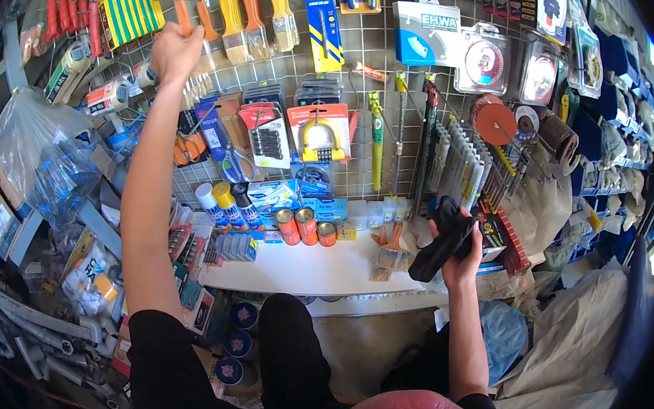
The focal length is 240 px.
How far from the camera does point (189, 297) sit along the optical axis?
1.921 ft

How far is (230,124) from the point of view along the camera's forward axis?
524 mm

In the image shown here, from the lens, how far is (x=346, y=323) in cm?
94.0

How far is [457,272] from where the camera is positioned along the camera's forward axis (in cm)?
39.7

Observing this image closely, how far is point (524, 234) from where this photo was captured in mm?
528

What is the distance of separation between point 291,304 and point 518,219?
0.690 metres

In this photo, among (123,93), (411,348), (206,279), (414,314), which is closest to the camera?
(123,93)

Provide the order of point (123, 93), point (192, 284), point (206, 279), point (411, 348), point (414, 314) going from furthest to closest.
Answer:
point (414, 314), point (411, 348), point (206, 279), point (192, 284), point (123, 93)

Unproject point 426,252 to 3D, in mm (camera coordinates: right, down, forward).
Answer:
(212, 105, 473)

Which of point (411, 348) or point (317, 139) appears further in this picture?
point (411, 348)

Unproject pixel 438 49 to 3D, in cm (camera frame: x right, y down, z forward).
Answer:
(22.7, -30.0, 36.0)

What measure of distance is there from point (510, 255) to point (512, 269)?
0.043 metres

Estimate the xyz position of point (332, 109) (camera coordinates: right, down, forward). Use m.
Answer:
(0.010, -0.172, 0.410)

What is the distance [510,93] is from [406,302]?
2.749 feet

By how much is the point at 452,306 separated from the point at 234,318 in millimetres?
788

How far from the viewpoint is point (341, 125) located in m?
0.431

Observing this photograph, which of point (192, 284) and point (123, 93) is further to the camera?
point (192, 284)

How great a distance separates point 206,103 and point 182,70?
26.8cm

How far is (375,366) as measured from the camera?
76.3 centimetres

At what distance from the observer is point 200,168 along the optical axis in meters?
0.725

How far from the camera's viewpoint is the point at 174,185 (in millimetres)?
780

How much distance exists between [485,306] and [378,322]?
1.480 feet
